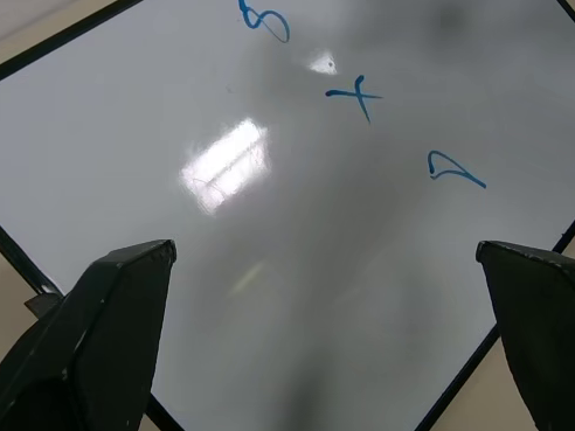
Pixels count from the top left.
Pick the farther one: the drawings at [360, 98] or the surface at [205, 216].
the drawings at [360, 98]
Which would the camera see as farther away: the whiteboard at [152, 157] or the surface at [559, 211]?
the surface at [559, 211]
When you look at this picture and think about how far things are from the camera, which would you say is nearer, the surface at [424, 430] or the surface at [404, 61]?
the surface at [424, 430]
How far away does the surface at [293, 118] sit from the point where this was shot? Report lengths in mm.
180 mm
